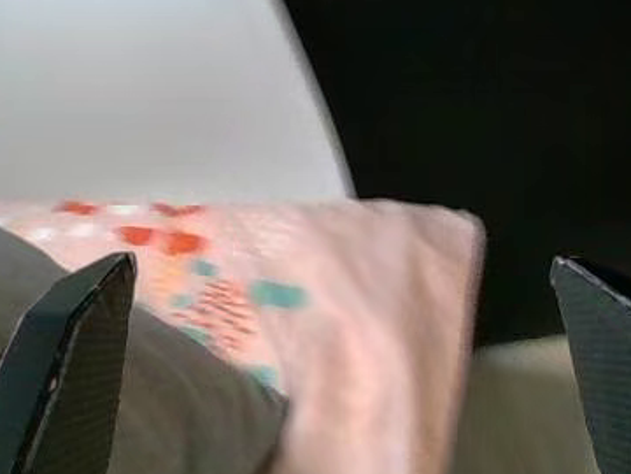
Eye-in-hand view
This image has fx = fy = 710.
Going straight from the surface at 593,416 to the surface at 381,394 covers 27.9 cm.
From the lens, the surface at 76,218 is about 51.2 cm away.
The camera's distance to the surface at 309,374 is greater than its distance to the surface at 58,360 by 30.5 cm.
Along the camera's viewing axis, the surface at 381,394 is 37.8 cm out.
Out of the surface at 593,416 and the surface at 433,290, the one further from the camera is the surface at 433,290.
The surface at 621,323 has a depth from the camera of 9.5 cm.
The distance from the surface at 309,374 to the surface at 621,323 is 30.1 cm.
